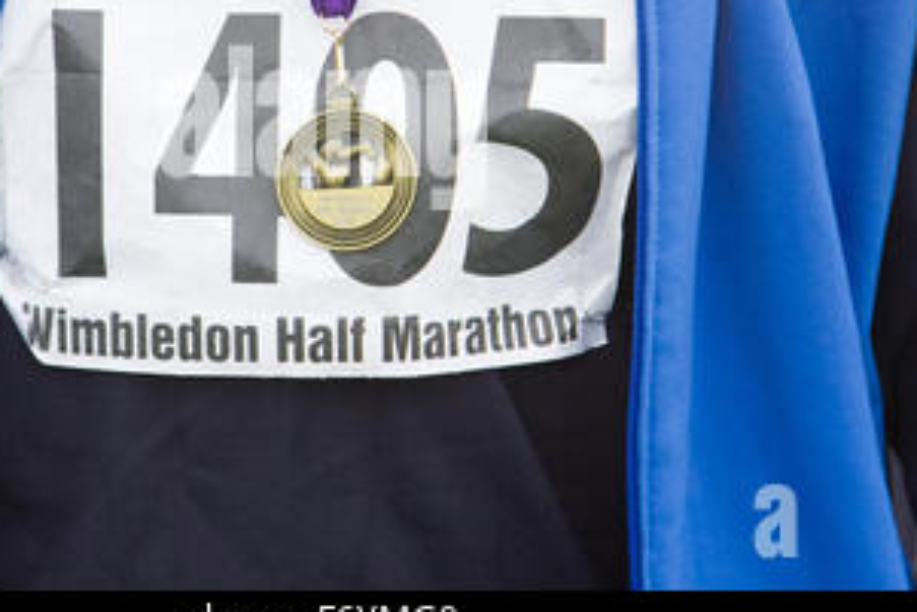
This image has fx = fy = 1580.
**If I'm looking through this camera, how far away is the race bib located at column 245, row 62 in millimeters? Roughly is fine.**
526

**the gold medal located at column 348, row 178, width
In millimeters, please. Roughly is fine.**
47

**Length of the straight line joining the gold medal located at column 348, row 178 and the race bib located at column 245, row 62 in millimeters? Roughly is fine.**
52

**So how long's the gold medal located at column 348, row 178 in millimeters? Roughly is fine.**
71

**What's the distance from my viewpoint to the gold medal located at column 348, row 178 in millimeters? Roughly is fine.**
524

